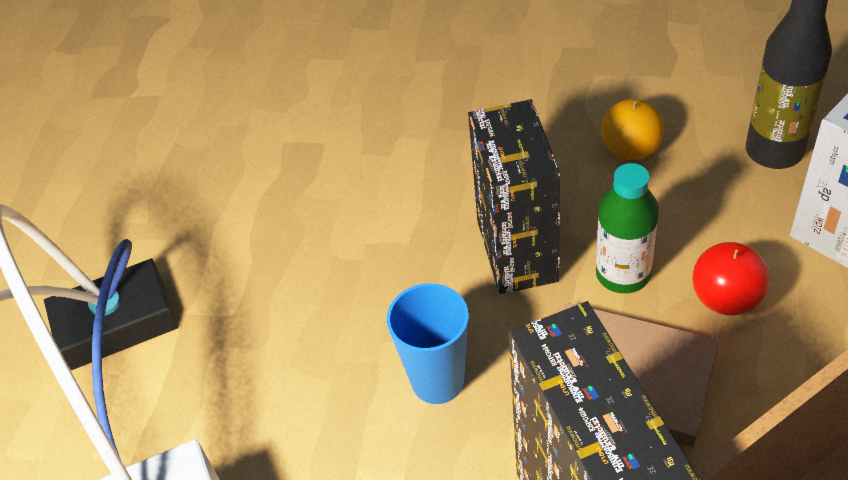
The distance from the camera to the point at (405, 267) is one hundred five centimetres.
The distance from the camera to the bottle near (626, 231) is ninety-three centimetres.
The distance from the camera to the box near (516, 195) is ninety-one centimetres.
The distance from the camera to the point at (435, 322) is ninety-four centimetres.
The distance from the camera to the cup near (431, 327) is ninety-four centimetres.
